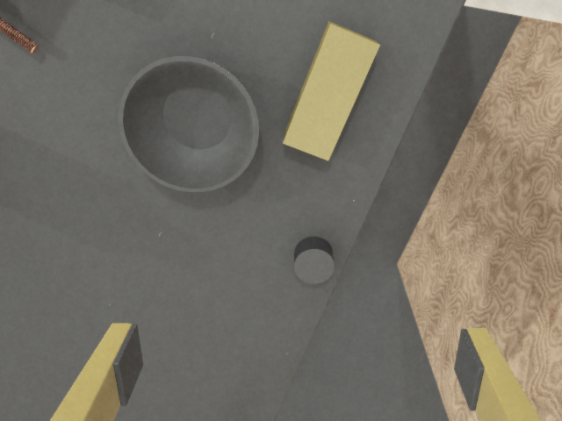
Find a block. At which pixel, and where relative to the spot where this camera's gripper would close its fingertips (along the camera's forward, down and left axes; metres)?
(329, 90), offset (0.219, -0.117, -0.029)

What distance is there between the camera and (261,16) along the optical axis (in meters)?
0.349

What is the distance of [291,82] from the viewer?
0.367 meters

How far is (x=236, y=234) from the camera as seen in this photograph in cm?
42.2

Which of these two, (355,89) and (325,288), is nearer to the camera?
(355,89)

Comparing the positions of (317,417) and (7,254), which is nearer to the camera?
(7,254)

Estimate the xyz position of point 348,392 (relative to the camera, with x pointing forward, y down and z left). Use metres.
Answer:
(1.510, 0.549, -0.204)

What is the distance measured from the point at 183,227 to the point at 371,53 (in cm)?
20.4

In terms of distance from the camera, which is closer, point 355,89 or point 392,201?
point 355,89

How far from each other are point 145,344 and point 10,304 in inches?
4.84

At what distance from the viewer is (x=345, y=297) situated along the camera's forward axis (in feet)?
4.478

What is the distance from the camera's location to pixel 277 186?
40.2cm

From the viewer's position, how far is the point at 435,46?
1.155 feet

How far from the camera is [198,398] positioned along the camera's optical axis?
0.501 meters

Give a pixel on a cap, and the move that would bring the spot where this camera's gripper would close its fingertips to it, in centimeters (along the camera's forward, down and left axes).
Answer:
[313,260], offset (27.7, 0.5, -2.2)

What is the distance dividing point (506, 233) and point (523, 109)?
24.9 cm

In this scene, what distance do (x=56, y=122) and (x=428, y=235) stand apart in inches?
37.44

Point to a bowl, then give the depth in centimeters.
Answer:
(189,124), 37.9 centimeters

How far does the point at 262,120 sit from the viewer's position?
38.0 centimetres

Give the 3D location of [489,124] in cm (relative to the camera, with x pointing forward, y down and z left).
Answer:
(104.1, -18.2, -44.0)
